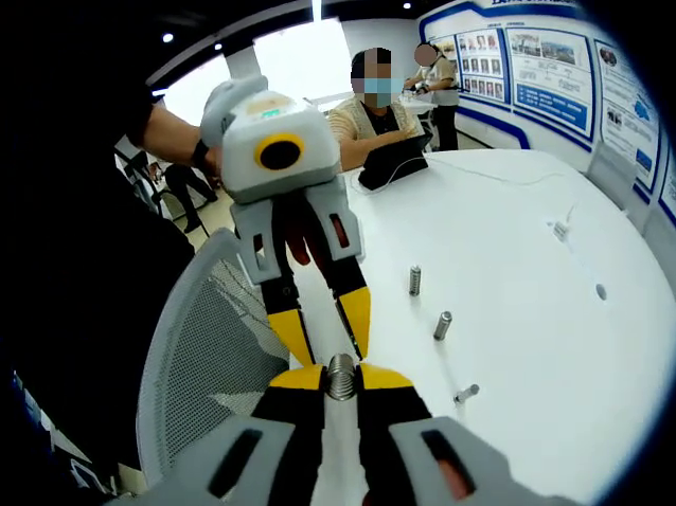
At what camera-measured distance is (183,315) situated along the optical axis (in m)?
0.23

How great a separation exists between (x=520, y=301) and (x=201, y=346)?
1.552ft

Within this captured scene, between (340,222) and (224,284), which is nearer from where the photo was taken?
(340,222)

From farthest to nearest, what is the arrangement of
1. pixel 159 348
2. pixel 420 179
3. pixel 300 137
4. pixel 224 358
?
pixel 420 179 → pixel 224 358 → pixel 159 348 → pixel 300 137

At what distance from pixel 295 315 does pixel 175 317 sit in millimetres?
205

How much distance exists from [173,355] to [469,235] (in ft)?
1.72

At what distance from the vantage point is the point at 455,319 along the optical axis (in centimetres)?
27.6

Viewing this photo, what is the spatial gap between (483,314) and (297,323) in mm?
275

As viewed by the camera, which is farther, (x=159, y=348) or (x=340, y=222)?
(x=159, y=348)

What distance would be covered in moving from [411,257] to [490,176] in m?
0.43

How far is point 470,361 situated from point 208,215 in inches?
132.30

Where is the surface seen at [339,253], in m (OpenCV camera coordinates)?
(0.001, 0.000, 0.146)

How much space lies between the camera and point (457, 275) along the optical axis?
0.33m

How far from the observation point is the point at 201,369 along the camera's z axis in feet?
0.73

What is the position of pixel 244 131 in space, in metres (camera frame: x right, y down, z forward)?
(-0.048, -0.062, 0.094)

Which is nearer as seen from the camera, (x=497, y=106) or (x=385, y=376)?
(x=385, y=376)

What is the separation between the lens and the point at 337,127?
2.180ft

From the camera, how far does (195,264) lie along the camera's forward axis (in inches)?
10.67

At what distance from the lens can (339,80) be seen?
3372mm

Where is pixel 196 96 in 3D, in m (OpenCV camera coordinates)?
(-2.674, -2.983, 2.793)

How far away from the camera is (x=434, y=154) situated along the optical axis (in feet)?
2.31

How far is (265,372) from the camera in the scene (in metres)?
0.30

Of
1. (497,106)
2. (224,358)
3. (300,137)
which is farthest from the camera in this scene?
(497,106)
